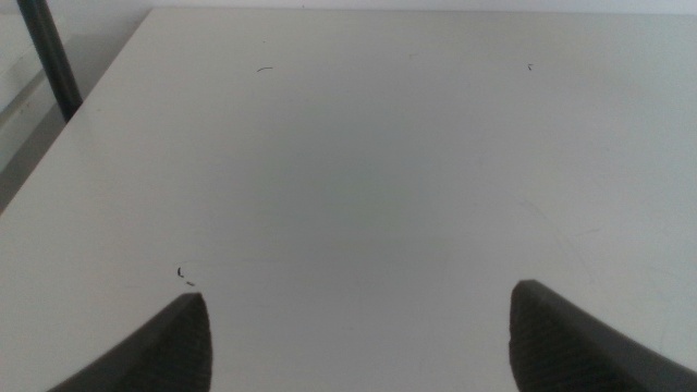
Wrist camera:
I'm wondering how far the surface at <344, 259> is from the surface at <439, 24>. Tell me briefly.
385 mm or so.

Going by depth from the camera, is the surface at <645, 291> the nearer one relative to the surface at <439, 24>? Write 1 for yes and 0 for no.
1

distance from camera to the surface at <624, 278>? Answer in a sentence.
That's 286 mm.

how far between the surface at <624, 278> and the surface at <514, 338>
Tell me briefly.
210 mm

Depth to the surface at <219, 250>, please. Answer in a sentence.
The depth is 297 mm.

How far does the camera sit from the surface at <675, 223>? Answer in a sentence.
I'd say 320 mm.

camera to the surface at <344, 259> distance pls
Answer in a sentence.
It's 294 mm away.

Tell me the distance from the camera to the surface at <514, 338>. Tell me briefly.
About 116 mm.

